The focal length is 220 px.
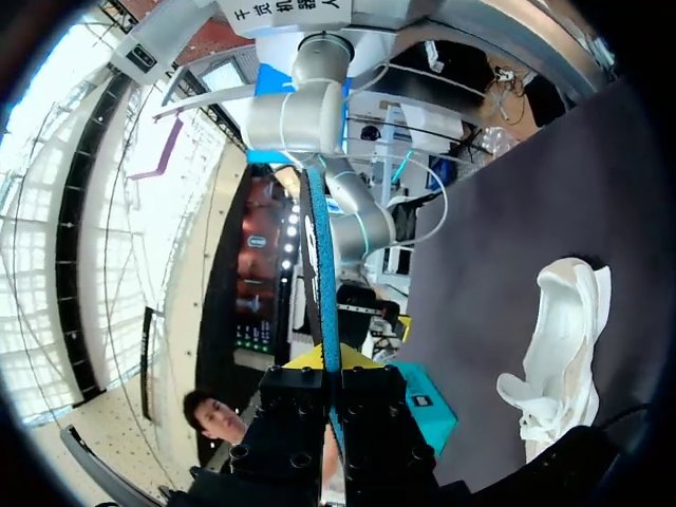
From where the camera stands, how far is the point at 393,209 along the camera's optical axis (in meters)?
1.629

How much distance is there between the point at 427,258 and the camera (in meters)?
0.851

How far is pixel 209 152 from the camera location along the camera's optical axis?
4472mm

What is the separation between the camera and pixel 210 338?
5293 millimetres

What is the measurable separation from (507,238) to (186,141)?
5.484 meters

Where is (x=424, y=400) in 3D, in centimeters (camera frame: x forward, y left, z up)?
(49.0, -24.2, -39.1)

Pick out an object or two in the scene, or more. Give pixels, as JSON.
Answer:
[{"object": "shoe", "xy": [560, 338]}, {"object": "insole", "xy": [322, 265]}]

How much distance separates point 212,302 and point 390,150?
563.1cm

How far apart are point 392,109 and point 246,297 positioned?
18.942 ft

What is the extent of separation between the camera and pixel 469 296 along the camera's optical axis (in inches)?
19.54

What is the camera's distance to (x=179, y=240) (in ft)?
14.357

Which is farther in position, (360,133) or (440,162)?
(360,133)

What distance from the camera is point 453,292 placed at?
59.1 cm

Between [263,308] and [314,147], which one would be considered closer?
[314,147]

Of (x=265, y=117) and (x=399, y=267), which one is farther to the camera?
(x=399, y=267)

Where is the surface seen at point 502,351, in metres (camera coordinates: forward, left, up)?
(0.322, -0.327, -0.182)

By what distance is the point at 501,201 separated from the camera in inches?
15.22

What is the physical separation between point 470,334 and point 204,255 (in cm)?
601.9
